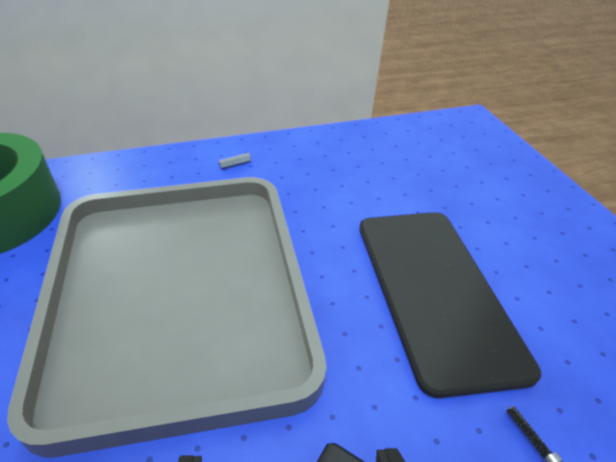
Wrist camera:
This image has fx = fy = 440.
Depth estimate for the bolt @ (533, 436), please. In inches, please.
The depth is 9.7 inches.

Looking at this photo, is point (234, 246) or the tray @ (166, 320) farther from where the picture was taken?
Point (234, 246) lies farther out.

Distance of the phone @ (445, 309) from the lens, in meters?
Somewhere near 0.305 meters.

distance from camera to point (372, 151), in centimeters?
Its depth is about 46.0 centimeters.

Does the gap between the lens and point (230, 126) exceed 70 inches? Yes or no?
no

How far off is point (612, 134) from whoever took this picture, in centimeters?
Somewhere near 174.9 centimeters.

